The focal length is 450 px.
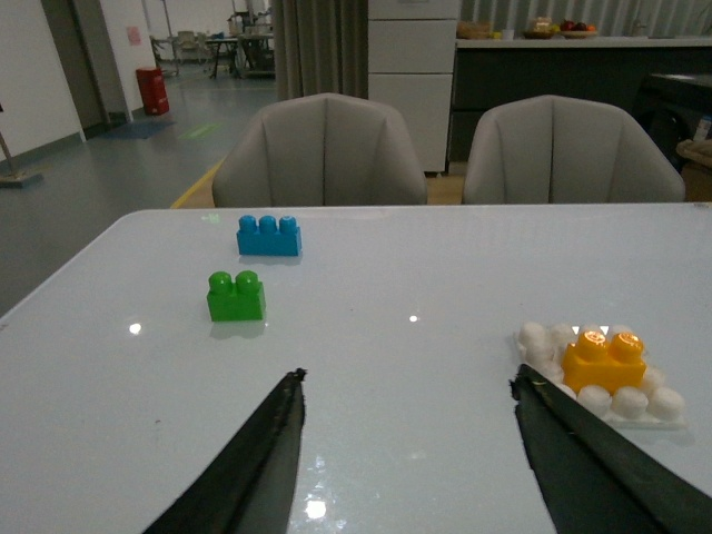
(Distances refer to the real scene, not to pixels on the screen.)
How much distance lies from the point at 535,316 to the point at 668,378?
151 mm

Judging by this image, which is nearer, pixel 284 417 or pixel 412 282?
pixel 284 417

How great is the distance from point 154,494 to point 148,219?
2.100ft

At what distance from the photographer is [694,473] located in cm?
35.5

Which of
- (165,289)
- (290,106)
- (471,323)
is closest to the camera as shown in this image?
(471,323)

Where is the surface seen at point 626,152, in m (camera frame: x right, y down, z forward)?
(0.587, -0.261, 0.953)

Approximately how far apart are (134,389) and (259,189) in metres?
0.58

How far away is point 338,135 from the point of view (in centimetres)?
95.1

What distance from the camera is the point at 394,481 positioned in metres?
0.36

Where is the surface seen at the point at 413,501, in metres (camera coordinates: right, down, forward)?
(0.045, 0.177, 0.344)

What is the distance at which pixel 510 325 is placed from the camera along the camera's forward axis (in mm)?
539

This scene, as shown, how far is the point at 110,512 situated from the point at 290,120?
0.79m

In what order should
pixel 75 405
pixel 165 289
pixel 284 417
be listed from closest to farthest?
pixel 284 417
pixel 75 405
pixel 165 289

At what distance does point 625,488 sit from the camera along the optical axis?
2.62 inches

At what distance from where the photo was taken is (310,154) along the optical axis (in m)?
0.95

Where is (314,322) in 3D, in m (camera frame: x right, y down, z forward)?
(-0.051, 0.060, 0.553)

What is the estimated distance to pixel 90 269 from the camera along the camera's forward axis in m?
0.68

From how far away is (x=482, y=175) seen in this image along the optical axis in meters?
0.97

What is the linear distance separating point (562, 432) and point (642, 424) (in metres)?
0.39

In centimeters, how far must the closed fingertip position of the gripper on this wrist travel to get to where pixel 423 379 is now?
37.5

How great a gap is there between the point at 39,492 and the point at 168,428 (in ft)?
0.34

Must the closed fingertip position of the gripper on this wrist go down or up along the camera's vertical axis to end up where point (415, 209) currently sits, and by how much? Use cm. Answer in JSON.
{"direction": "up", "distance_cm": 15.1}

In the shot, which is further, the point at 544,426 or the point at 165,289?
the point at 165,289

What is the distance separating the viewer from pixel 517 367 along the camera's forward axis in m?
0.47

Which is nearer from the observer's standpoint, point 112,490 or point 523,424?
point 523,424

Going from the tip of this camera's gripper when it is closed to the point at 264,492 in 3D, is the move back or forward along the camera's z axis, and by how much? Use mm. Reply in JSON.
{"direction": "back", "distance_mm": 34}

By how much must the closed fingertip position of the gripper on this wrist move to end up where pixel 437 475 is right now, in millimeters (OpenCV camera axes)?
(59, 145, 262)
